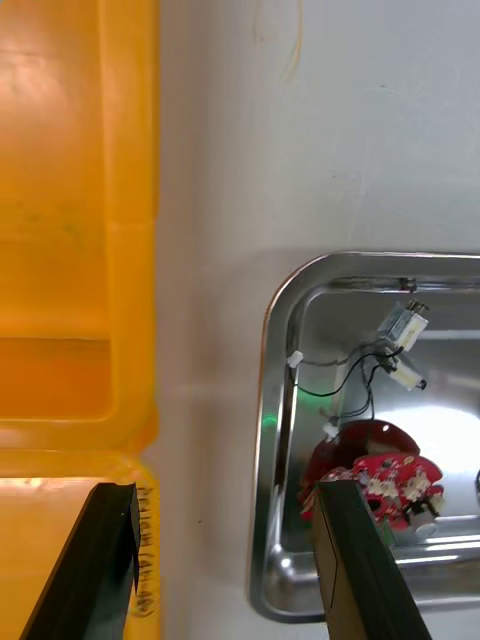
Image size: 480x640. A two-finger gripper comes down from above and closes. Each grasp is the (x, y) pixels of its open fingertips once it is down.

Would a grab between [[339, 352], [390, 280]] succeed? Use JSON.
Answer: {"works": false, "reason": "misses"}

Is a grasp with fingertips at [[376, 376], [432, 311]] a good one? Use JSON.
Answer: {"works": true}

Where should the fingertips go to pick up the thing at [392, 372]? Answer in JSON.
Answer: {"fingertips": [[373, 399], [441, 288]]}

